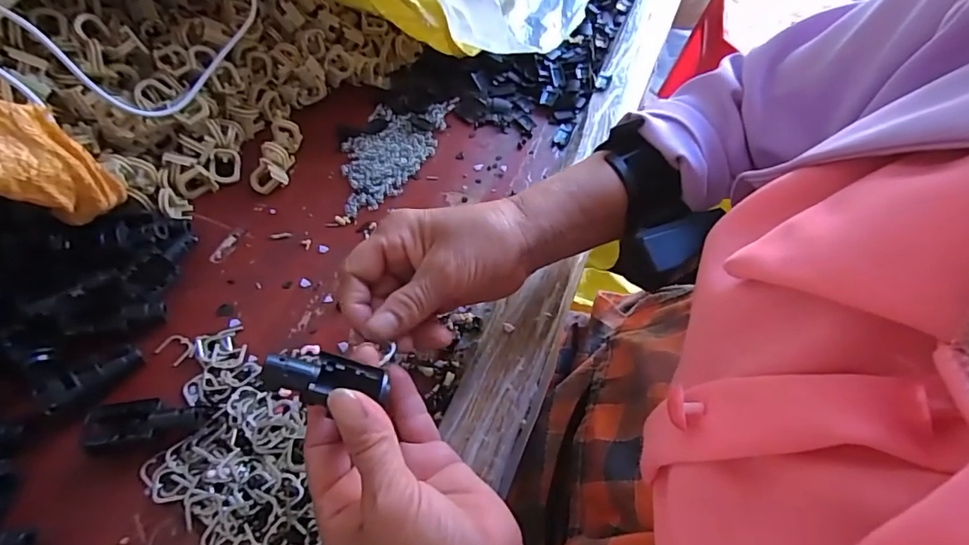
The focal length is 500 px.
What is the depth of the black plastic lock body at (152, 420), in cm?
28.1
